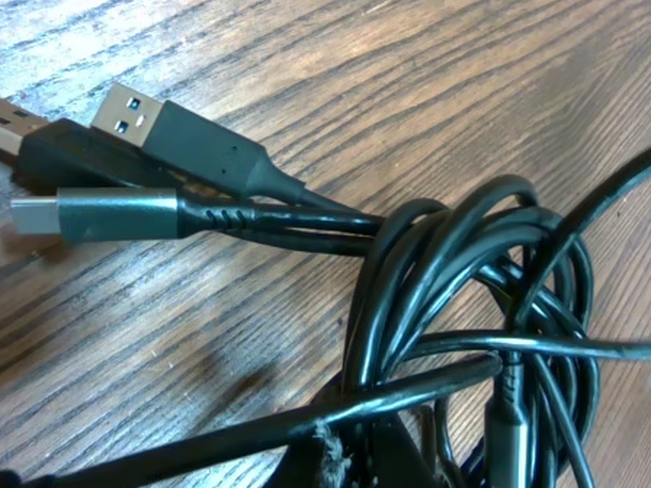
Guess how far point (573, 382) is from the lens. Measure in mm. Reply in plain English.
Point (573, 382) sits about 118 mm away.
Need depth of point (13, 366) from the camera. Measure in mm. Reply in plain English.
It's roughly 108 mm from the lens.
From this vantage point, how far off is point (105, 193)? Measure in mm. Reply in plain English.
I'd estimate 94 mm.
